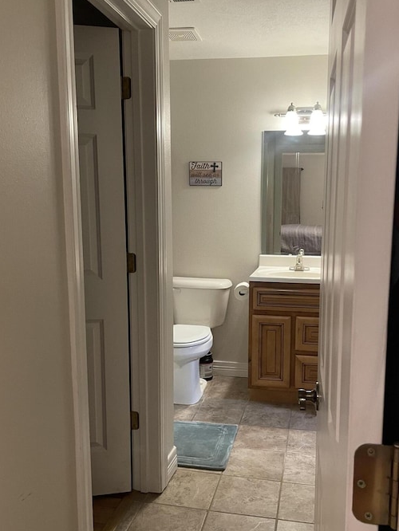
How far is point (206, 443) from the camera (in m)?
2.846
